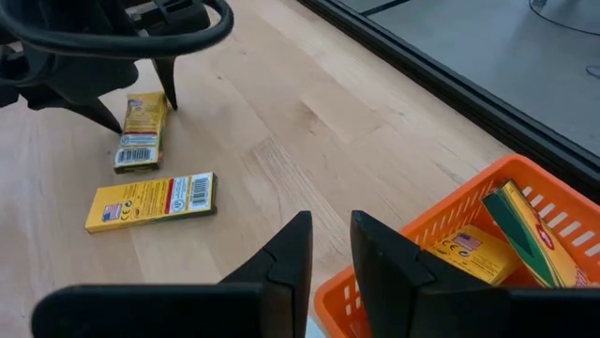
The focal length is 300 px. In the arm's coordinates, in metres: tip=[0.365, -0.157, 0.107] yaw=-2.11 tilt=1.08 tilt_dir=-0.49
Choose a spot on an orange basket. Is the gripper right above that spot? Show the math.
Orange basket: at (569, 212)
Where the gripper would land: (331, 275)
Error right in the image ≈ 0.134 m
Error up in the image ≈ 0.036 m
Image right, in the arm's axes = (cos(yaw), sin(yaw)) = (cos(-2.11), sin(-2.11)) = (-0.513, -0.858)
Image up, in the arm's axes = (-sin(yaw), cos(yaw)) = (0.858, -0.513)
Move = error right × image right + error up × image up = 0.134 × (-0.513, -0.858) + 0.036 × (0.858, -0.513) = (-0.038, -0.133) m
Goal = tip + move = (0.365, -0.157) + (-0.038, -0.133) = (0.327, -0.290) m
Distance to move = √((-0.038)² + (-0.133)²) = 0.138 m
Lined up (within 0.02 m)? 0.138 ≥ 0.02, so no
